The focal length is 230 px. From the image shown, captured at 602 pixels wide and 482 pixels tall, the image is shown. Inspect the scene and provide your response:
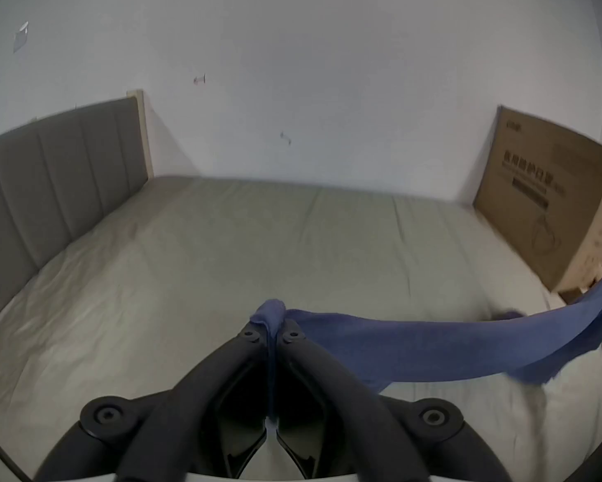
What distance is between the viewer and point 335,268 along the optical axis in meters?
0.49

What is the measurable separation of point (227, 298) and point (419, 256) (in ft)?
1.53

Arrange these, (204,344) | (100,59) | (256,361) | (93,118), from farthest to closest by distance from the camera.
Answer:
(100,59) → (93,118) → (204,344) → (256,361)

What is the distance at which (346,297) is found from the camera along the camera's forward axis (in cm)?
43.0

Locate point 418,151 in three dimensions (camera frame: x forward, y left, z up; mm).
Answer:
(816, -479, 340)

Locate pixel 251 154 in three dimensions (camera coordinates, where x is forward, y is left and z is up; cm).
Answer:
(82.9, 18.3, 32.9)

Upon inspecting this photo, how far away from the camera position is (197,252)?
1.591 feet

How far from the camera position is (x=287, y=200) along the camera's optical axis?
0.74 meters

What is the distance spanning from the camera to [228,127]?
765 millimetres

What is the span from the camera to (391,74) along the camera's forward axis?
0.65 m

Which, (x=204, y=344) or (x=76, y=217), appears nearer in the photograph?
(x=204, y=344)

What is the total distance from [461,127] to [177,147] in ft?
3.86

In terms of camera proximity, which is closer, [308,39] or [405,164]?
[308,39]

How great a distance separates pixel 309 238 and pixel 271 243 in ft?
0.31

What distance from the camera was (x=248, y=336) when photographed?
91 millimetres

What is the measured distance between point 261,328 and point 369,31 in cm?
91.2

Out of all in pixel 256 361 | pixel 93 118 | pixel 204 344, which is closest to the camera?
pixel 256 361

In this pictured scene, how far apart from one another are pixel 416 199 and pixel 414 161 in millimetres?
154

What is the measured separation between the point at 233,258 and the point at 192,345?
21.5cm

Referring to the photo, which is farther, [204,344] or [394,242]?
[394,242]

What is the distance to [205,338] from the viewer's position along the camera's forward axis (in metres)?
0.32

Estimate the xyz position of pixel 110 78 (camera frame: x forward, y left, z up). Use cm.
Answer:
(58.0, 78.5, 67.3)

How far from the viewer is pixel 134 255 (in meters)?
0.44
